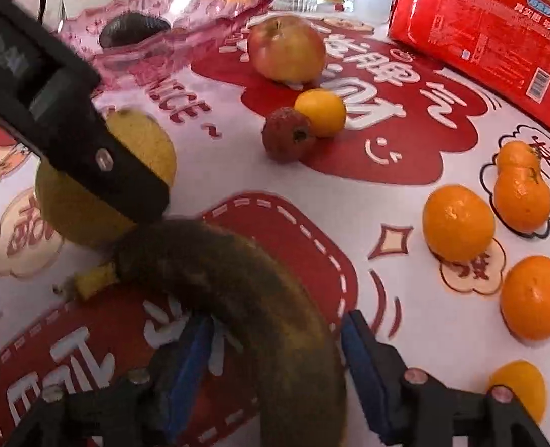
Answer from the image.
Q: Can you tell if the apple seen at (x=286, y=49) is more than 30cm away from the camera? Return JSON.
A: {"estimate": false}
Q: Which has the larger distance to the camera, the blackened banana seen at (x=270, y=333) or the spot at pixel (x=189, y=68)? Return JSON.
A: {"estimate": "spot at pixel (x=189, y=68)"}
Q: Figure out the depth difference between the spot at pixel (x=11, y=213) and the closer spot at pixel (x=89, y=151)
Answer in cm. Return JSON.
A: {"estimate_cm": 8.8}
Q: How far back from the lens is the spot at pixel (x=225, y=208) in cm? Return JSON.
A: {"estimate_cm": 16.5}
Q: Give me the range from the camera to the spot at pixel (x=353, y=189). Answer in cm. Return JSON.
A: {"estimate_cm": 17.6}
